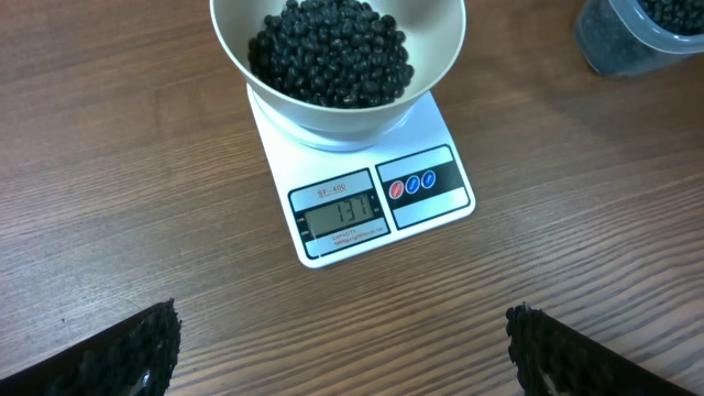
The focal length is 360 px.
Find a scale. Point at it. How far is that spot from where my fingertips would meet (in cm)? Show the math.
Where the fingertips would meet: pixel (349, 325), depth ≈ 9.5 cm
Scale: pixel (370, 190), depth ≈ 28.5 cm
Forward = object depth - fingertip depth = 28.5 - 9.5 = 19.0 cm
Right of the fingertips ≈ 1.5 cm
Down from the fingertips ≈ -4.0 cm
Straight-line distance = sqrt(forward^2 + right^2 + down^2) = sqrt(19.0^2 + 1.5^2 + (-4.0)^2) = 19.5 cm
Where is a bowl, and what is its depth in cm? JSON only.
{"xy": [431, 21], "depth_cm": 27.5}
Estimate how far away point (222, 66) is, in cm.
32.6
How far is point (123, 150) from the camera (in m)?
0.294
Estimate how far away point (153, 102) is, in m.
0.309
